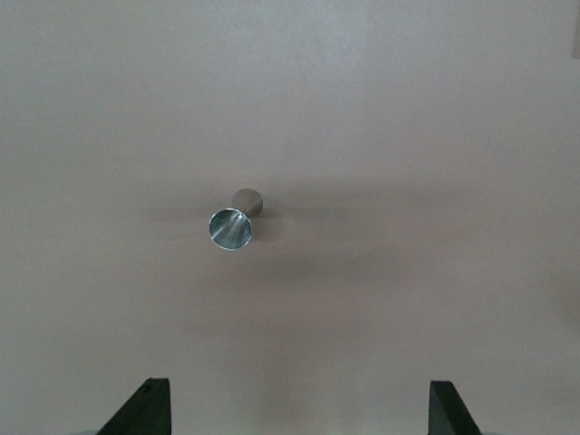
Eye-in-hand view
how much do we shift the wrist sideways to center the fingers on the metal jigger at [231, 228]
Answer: left by 9.7 cm
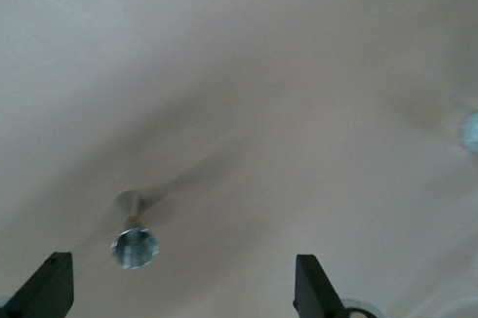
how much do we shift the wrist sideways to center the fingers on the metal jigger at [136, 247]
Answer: left by 7.1 cm
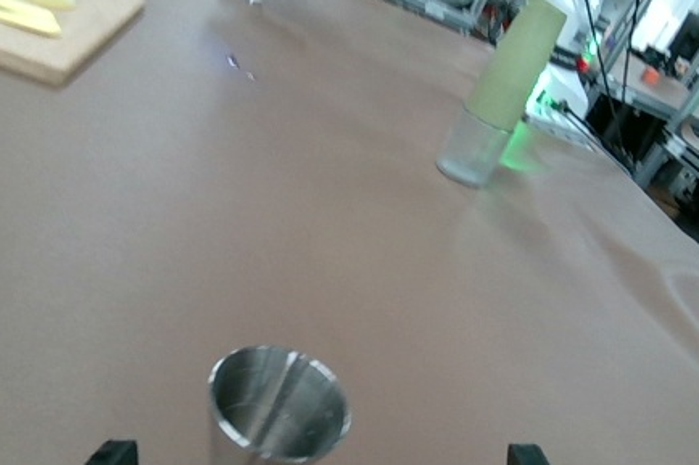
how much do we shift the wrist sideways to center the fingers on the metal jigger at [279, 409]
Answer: left by 1.9 cm
